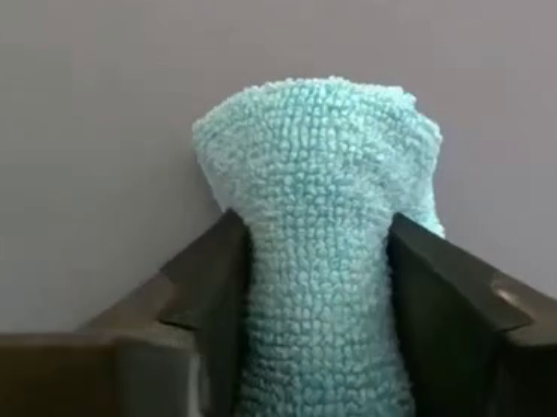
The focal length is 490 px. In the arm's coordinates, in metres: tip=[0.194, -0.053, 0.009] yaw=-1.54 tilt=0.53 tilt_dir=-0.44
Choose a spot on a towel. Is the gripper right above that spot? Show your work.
Towel: at (321, 229)
Going straight down, the gripper lands at: (314, 235)
Error right in the picture ≈ -0.005 m
Error up in the picture ≈ 0.002 m
Picture right, in the arm's axes = (cos(yaw), sin(yaw)) = (cos(-1.54), sin(-1.54)) = (0.031, -1.000)
Picture up, in the arm's axes = (-sin(yaw), cos(yaw)) = (1.000, 0.031)
Move = error right × picture right + error up × picture up = -0.005 × (0.031, -1.000) + 0.002 × (1.000, 0.031) = (0.002, 0.005) m
New position = tip + move = (0.194, -0.053) + (0.002, 0.005) = (0.196, -0.048) m
Distance to move = √(0.002² + 0.005²) = 0.005 m
Lined up (within 0.02 m)? 0.005 < 0.02, so yes
